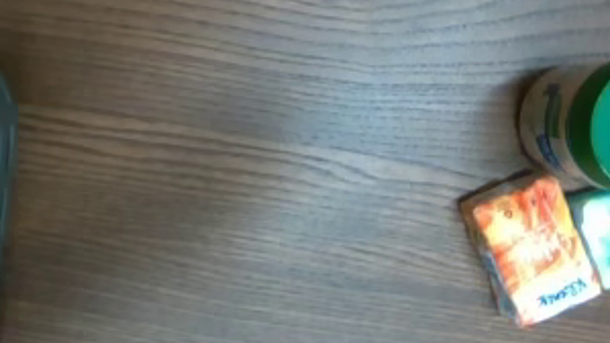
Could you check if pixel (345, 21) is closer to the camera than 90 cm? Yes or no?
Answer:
yes
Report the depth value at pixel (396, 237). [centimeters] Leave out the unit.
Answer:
39.6
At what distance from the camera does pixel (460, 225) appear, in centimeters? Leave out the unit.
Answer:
39.9
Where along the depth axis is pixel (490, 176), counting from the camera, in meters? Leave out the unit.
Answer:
0.397
